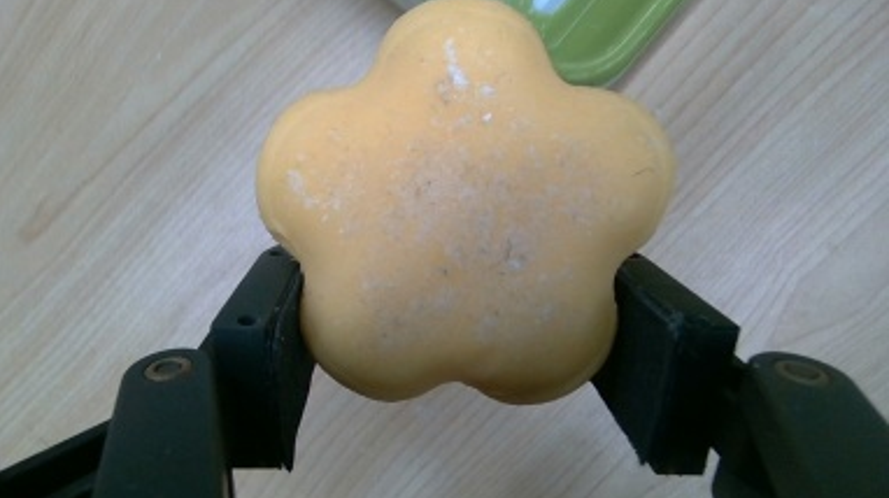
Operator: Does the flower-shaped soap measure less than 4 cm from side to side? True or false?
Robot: False
